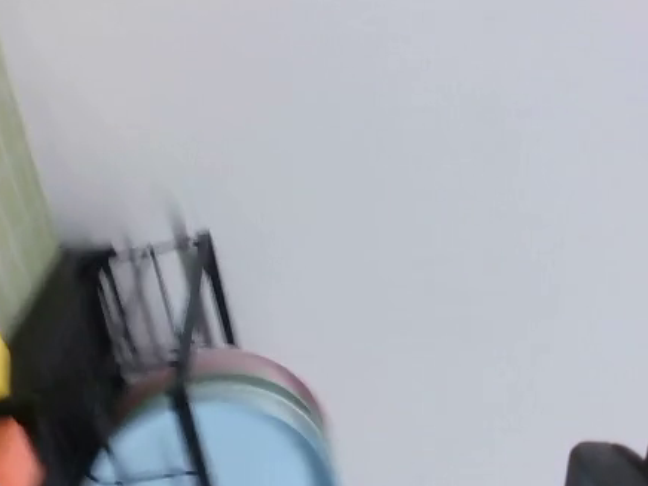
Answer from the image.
Along the camera's viewing axis, point (24, 295) is 65.7 cm out.
Along the camera's viewing axis, point (109, 244) is 79.3 cm out.
Along the camera's viewing axis, point (517, 238) is 81.4 cm out.
Along the camera's viewing axis, point (352, 131) is 78.1 cm out.
Along the camera's viewing axis, point (112, 190) is 77.9 cm out.
Along the camera's viewing axis, point (33, 219) is 71.7 cm out.
The scene depth at point (0, 477) is 47.3 cm.
